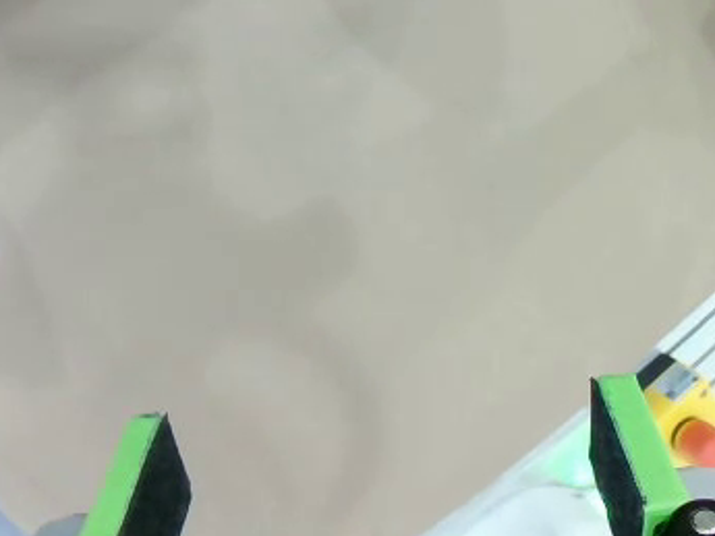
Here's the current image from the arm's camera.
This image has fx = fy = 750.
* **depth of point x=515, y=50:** 350 mm
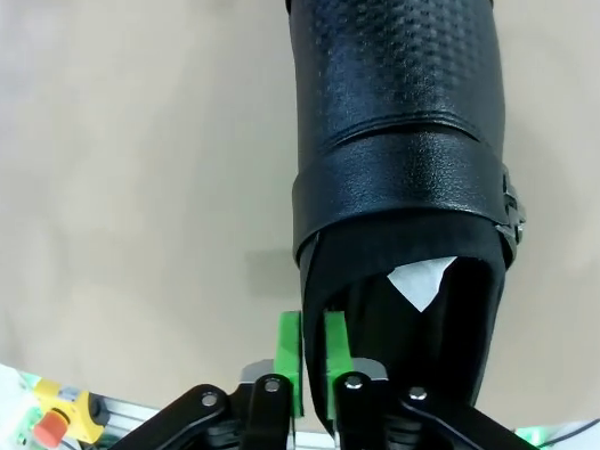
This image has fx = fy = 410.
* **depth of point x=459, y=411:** 93 mm
